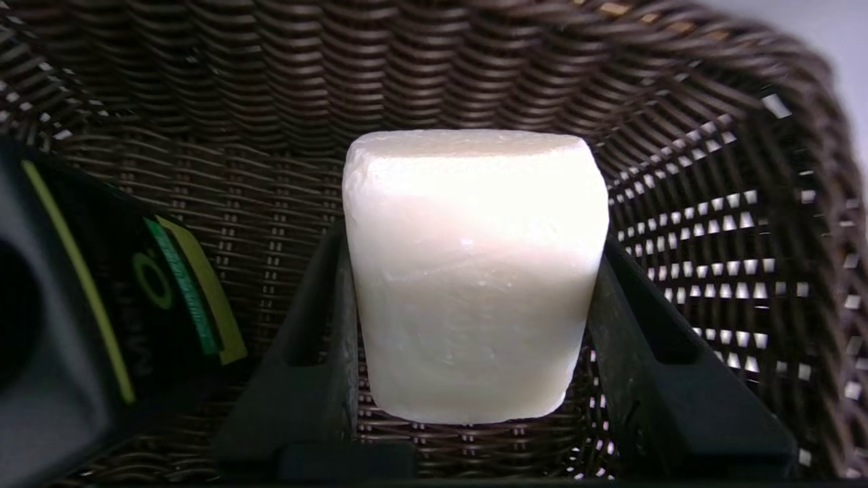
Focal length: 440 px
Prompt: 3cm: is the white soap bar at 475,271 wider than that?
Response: yes

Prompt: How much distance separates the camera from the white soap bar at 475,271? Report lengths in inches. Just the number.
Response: 4.3

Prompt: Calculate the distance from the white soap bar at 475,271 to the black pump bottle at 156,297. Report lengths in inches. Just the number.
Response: 3.4

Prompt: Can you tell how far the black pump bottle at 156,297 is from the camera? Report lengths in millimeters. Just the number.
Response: 117

